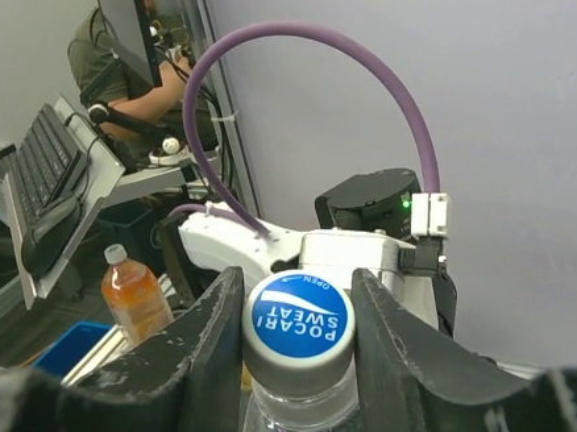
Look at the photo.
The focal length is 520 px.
Tell me the distance from the viewpoint to the blue cap at (301, 322). Answer: 5.1 inches.
Tell me the distance from the viewpoint to the spot at pixel (99, 221). Answer: 92.5 inches.
Tell me the distance from the viewpoint to the spot at pixel (94, 173). Answer: 24.5 inches.
Tell me the distance from the viewpoint to the spot at pixel (12, 286). Answer: 87.8 inches.
